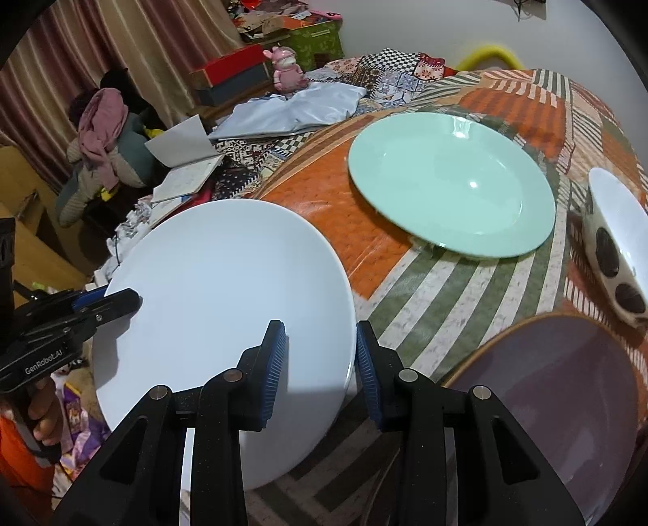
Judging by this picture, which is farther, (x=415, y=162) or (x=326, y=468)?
(x=415, y=162)

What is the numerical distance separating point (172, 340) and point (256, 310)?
0.07 meters

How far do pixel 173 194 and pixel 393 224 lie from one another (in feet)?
1.87

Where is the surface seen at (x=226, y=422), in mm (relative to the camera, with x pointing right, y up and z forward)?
(-24, -41, 55)

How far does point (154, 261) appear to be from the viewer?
6.39 inches

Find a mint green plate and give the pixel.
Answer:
(450, 182)

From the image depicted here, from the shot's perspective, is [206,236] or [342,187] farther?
[342,187]

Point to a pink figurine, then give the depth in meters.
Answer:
[288,69], 0.700 meters

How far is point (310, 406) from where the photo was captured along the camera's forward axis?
0.325ft

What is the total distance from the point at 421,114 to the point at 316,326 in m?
0.24

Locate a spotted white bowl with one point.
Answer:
(616, 243)

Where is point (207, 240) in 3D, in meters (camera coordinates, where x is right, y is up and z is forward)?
(-0.076, 0.020, 0.163)

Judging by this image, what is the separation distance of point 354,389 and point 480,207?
0.501 ft

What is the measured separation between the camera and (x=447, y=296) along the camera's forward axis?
127 millimetres

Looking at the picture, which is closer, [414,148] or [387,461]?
[387,461]

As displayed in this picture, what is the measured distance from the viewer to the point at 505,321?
10.6cm

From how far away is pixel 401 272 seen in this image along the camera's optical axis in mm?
141

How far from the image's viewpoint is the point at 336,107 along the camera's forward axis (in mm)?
537

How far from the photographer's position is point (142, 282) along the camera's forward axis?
160mm

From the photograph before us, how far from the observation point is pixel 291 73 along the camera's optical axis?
2.344 ft
